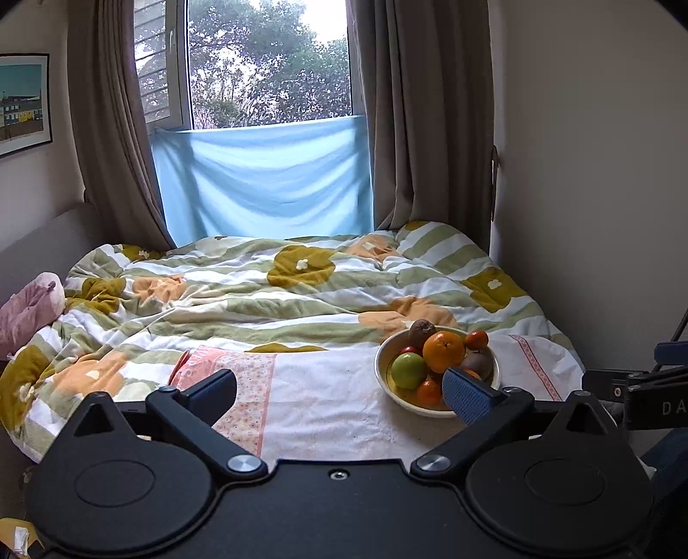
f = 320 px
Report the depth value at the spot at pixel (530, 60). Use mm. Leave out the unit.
846

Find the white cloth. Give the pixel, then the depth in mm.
(336, 409), 445 mm

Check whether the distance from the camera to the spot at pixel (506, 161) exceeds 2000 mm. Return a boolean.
False

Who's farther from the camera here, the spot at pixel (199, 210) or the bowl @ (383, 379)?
spot at pixel (199, 210)

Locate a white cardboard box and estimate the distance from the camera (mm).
No white cardboard box in view.

